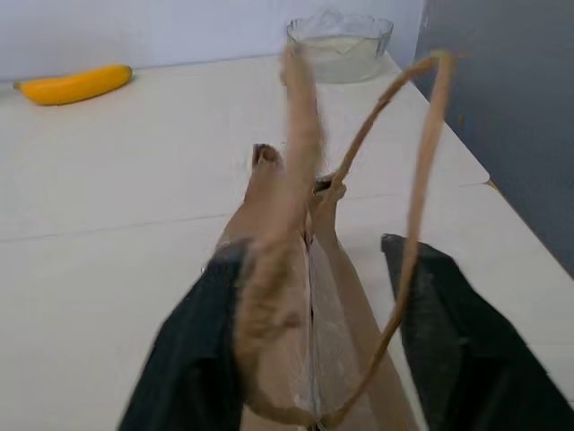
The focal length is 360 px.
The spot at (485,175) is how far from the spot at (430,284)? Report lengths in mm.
Roughly 350mm.

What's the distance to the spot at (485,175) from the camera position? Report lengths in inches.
Roughly 14.4in.

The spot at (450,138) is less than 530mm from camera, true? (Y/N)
Y.

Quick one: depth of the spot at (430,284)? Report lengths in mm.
Roughly 71mm.

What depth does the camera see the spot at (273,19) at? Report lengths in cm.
Roughly 59.7cm.

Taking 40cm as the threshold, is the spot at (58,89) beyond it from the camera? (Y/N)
Y.

